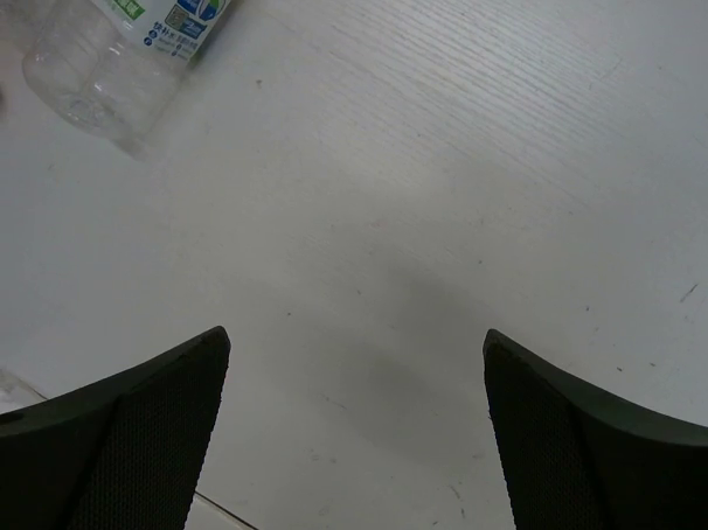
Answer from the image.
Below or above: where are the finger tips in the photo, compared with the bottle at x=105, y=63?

below

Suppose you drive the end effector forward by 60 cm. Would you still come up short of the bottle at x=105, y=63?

nope

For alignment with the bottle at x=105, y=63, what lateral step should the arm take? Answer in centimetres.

left by 19.2

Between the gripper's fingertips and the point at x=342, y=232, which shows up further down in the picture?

the gripper's fingertips

